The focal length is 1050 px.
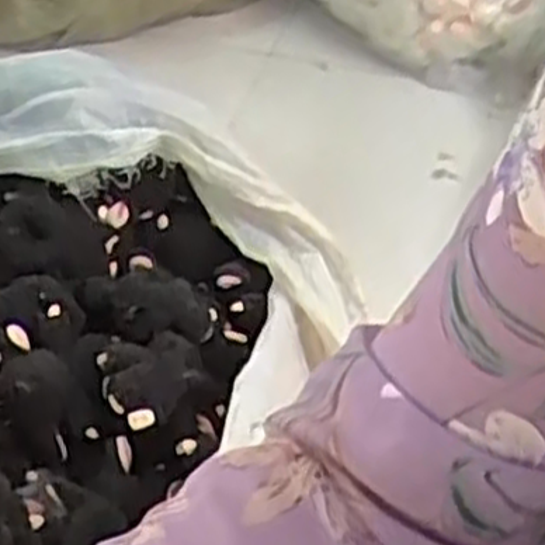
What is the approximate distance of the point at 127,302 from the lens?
104.3cm

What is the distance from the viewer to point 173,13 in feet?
5.068

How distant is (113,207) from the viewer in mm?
1071

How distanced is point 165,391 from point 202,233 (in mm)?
220

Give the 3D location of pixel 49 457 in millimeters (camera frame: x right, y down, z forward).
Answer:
(-213, 177, 998)

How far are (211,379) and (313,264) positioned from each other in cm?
17.4

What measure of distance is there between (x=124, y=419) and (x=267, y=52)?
701 millimetres

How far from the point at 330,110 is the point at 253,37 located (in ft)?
0.591

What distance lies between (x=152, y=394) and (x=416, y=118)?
25.07 inches

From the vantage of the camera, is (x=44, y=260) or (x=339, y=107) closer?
(x=44, y=260)

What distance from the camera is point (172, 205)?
111.2 cm

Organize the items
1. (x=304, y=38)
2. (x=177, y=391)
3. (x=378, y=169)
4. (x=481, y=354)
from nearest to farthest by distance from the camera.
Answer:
1. (x=481, y=354)
2. (x=177, y=391)
3. (x=378, y=169)
4. (x=304, y=38)

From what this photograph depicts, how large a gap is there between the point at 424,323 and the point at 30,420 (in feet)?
2.257

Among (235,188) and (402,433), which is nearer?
(402,433)

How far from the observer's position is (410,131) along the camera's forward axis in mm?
1384

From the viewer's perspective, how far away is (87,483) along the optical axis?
953mm

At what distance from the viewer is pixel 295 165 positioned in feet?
4.372

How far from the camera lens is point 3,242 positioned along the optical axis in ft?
3.408

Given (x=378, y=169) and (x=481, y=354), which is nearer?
(x=481, y=354)

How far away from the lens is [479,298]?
341 millimetres

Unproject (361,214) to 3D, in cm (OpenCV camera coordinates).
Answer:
(11.0, -7.2, 129.5)

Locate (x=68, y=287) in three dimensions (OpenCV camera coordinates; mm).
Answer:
(-205, 15, 1041)

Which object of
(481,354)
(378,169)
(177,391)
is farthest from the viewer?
(378,169)
